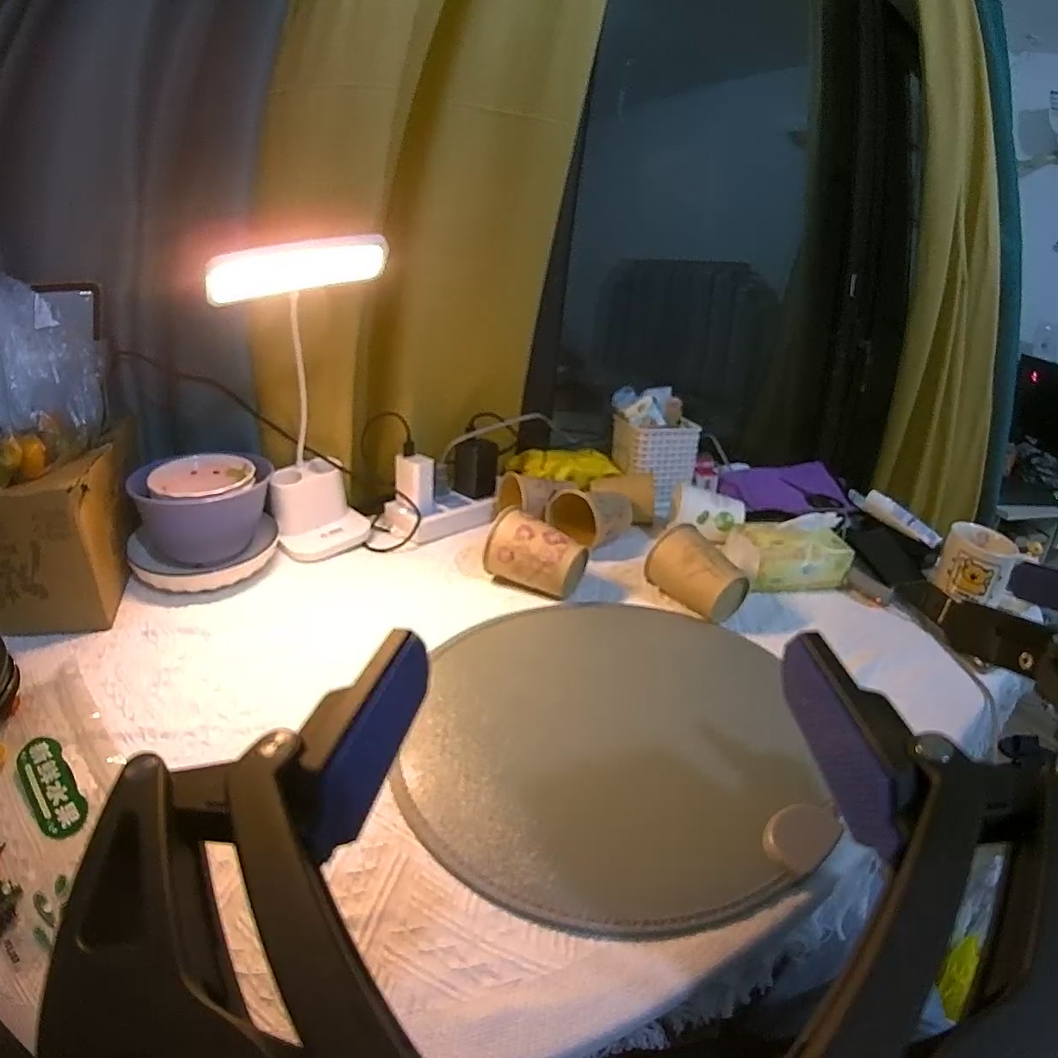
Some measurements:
Hey, can you tell me if the brown paper cup near column 683, row 563 is narrower than 47 millimeters?
no
Look at the white cloth near column 185, row 680. Is the brown paper cup near column 683, row 563 farther from the camera than that, or closer?
farther
To put the brown paper cup near column 683, row 563 where the white cloth near column 185, row 680 is, should it go right or left in the photo?
left
